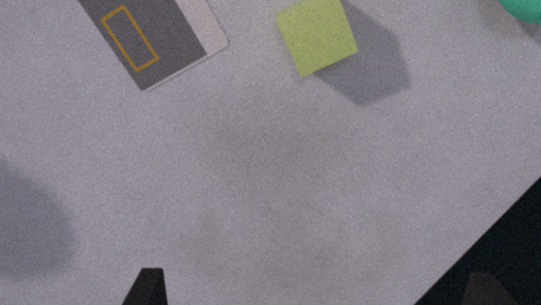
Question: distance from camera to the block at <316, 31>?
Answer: 0.164 m

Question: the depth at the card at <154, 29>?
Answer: 0.190 m

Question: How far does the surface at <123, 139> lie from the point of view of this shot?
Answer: 0.216 m

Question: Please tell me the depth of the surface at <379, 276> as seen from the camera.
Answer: 0.258 m

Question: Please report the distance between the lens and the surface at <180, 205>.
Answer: 0.235 m

